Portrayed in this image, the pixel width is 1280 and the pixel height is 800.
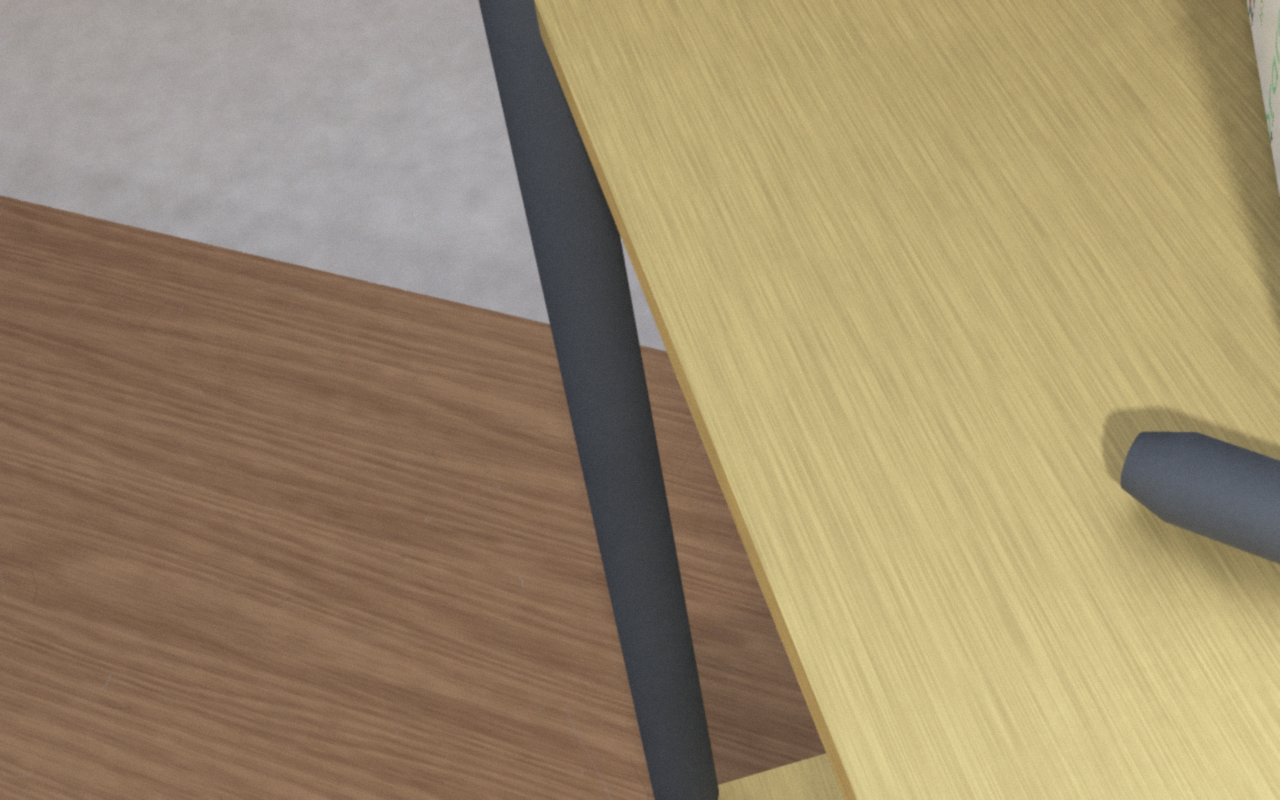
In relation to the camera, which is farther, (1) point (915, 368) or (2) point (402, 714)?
(2) point (402, 714)

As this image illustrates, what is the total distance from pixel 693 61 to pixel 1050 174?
0.244 ft

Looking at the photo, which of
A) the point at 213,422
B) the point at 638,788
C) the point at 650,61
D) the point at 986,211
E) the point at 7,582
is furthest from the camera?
the point at 213,422

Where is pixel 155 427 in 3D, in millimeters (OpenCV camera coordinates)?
(-302, 17, 1206)

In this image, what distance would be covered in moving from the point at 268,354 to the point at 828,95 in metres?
0.931

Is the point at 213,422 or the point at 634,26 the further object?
the point at 213,422

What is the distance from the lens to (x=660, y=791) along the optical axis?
58.7cm

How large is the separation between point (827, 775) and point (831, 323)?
32.0 cm

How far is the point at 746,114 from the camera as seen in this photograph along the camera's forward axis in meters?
0.350

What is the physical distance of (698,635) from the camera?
1035 millimetres

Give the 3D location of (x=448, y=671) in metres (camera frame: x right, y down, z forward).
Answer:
(-0.103, 0.146, 1.040)

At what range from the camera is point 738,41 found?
367mm

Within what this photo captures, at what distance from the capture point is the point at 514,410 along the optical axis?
3.856 feet

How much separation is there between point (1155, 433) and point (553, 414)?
2.982ft

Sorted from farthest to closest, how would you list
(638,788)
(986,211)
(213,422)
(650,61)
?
(213,422) → (638,788) → (650,61) → (986,211)

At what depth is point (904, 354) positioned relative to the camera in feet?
0.988

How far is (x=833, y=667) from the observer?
26.1 cm

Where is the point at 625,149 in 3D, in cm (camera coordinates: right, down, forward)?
(-0.3, -4.5, 34.7)

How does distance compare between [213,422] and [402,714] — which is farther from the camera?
[213,422]

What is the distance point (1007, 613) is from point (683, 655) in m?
0.285

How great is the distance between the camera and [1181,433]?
0.266 meters

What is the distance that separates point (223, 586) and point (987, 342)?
86.2 centimetres

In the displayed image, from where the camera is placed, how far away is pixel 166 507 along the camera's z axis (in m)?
1.155
